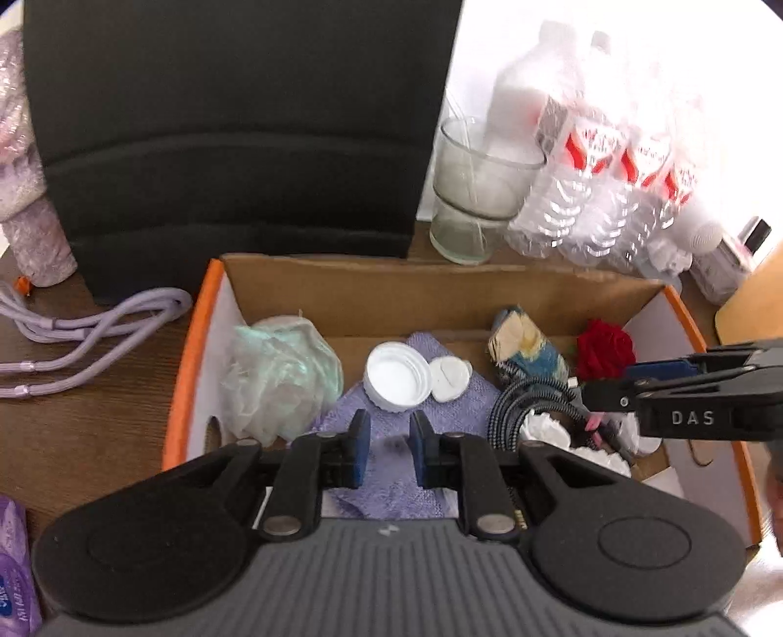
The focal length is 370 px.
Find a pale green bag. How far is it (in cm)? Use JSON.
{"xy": [279, 372], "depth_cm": 15.5}
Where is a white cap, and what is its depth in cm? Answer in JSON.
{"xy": [396, 374], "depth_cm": 20.7}
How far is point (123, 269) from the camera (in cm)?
21.1
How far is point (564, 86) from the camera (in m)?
0.218
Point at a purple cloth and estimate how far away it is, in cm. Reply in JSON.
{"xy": [386, 480], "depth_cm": 15.6}
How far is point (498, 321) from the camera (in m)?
0.234
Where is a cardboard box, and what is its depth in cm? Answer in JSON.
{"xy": [195, 353], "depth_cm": 14.3}
